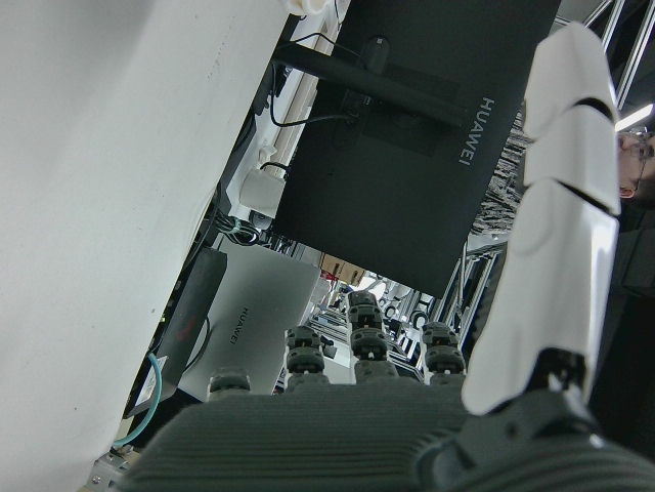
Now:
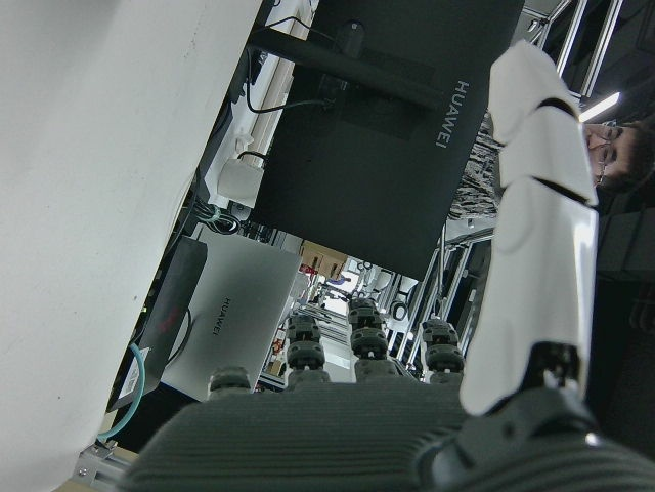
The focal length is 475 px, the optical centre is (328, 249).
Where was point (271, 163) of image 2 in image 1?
[293, 175]
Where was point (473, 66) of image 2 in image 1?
[499, 82]
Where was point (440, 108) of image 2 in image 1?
[464, 125]
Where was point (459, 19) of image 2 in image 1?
[485, 36]
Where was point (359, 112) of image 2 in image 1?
[382, 127]
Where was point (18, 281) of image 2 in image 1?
[38, 298]
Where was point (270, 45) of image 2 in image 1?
[295, 60]
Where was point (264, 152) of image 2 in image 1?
[286, 163]
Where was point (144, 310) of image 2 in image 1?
[163, 320]
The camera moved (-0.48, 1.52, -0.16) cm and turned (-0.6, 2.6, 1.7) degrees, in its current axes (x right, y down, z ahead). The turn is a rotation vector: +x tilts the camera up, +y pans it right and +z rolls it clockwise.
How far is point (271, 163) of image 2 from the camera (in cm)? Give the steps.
In image 1: (293, 175)
Lens distortion: small
Corrected for the turn = (293, 175) rotated by (0.6, -2.6, -1.7) degrees = (269, 171)
Disparity in y = 171 - 163 = 8 px, too small to triangulate
Depth ≈ 81.5 cm
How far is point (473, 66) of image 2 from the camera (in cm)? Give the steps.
In image 1: (499, 82)
Lens distortion: small
Corrected for the turn = (499, 82) rotated by (0.6, -2.6, -1.7) degrees = (471, 74)
Disparity in y = 74 - 66 = 8 px, too small to triangulate
Depth ≈ 74.1 cm
